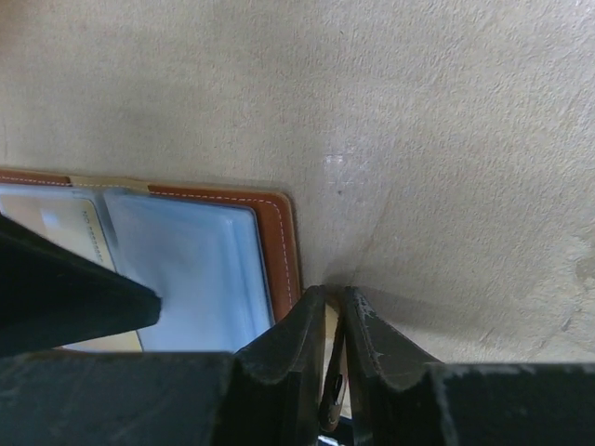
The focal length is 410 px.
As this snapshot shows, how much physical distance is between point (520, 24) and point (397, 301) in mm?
93

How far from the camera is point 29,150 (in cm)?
18.8

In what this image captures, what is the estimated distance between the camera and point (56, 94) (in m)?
0.17

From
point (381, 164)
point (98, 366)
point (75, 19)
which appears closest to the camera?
point (98, 366)

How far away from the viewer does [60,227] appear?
0.623 ft

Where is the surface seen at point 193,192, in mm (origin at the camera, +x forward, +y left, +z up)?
(155, 38, 11)

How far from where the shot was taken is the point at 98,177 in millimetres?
176

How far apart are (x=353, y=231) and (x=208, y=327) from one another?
7.4 cm

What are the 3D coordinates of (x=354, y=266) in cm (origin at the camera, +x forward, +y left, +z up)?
(14.4, -2.1, -1.6)

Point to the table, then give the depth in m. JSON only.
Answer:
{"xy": [495, 139], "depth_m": 0.107}

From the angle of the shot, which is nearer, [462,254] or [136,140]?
[462,254]

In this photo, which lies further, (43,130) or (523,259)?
(43,130)

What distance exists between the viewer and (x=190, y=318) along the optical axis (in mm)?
170

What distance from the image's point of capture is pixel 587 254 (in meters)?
0.11

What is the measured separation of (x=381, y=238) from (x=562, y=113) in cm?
6.4

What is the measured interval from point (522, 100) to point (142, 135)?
0.13 m

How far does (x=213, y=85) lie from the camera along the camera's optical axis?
137mm

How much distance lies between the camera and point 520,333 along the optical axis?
5.05 inches
